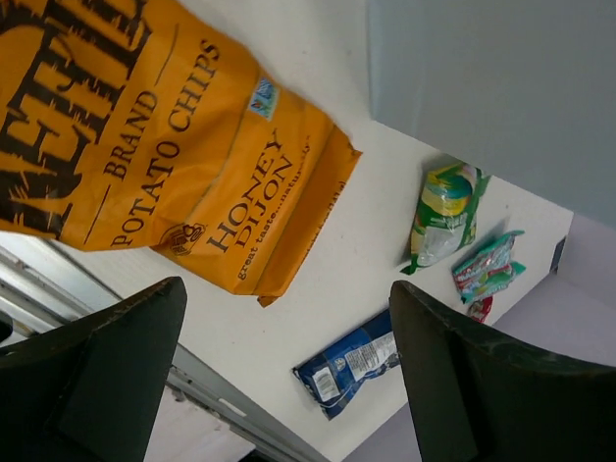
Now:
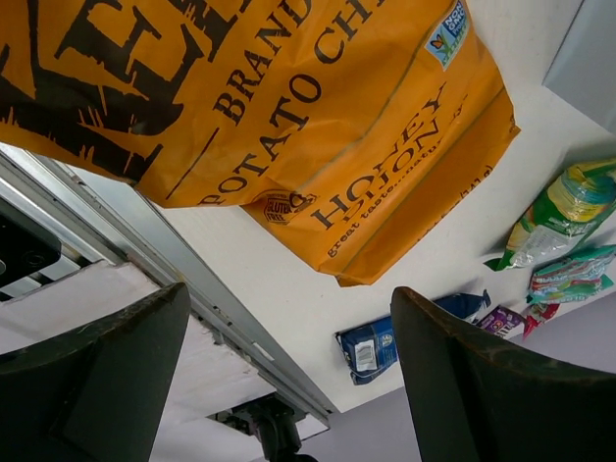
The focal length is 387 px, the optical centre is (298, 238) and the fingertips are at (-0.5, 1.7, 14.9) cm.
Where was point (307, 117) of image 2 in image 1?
[172, 167]
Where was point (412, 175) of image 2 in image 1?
[288, 201]
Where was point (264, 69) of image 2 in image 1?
[136, 142]
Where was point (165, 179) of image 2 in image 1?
[79, 227]
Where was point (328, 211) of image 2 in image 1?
[219, 237]
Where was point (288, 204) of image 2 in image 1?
[184, 235]
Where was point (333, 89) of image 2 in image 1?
[187, 146]
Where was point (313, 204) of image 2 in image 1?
[204, 233]
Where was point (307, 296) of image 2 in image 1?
[251, 335]
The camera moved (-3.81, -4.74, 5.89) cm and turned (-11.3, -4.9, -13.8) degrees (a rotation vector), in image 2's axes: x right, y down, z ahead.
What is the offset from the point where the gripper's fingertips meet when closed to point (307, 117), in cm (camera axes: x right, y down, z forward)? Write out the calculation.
In image 1: (172, 167)
Lens distortion: small
Corrected for the turn = (172, 167) rotated by (11.3, 4.9, 13.8) degrees = (231, 61)
Parallax in x = 231 − 307 = -76 px
Pixels from centre = 231 − 298 = -67 px
Depth = (focal length × move right − pixels from centre × move ahead) ÷ parallax = (387 × (-3.81) − (-67) × 5.89) ÷ (-76) = (-1474.47 − (-394.63)) ÷ (-76) = -1079.84 ÷ (-76) = 14.2 cm
Right of the camera = (x − centre x) × depth ÷ focal length = (307 − 298) × 14.2 ÷ 387 = 0.3 cm
Down from the camera = (y − centre y) × depth ÷ focal length = (117 − 238) × 14.2 ÷ 387 = -4.4 cm
From the fingertips = (right, down, depth) − fingertips = (0.3, -4.4, 14.2) − (-0.5, 1.7, 14.9) = (0.8, -6.1, -0.7) cm
Between the fingers? no
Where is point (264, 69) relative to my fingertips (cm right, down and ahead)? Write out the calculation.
In image 1: (136, 142)
Lens distortion: small
Corrected for the turn = (136, 142) rotated by (11.3, 4.9, 13.8) degrees = (200, 26)
Parallax in x = 200 − 264 = -64 px
Pixels from centre = 200 − 298 = -98 px
Depth = (focal length × move right − pixels from centre × move ahead) ÷ parallax = (387 × (-3.81) − (-98) × 5.89) ÷ (-64) = (-1474.47 − (-577.22)) ÷ (-64) = -897.25 ÷ (-64) = 14.0 cm
Right of the camera = (x − centre x) × depth ÷ focal length = (264 − 298) × 14.0 ÷ 387 = -1.2 cm
Down from the camera = (y − centre y) × depth ÷ focal length = (69 − 238) × 14.0 ÷ 387 = -6.1 cm
From the fingertips = (right, down, depth) − fingertips = (-1.2, -6.1, 14.0) − (-0.5, 1.7, 14.9) = (-0.7, -7.8, -0.9) cm
Between the fingers? no
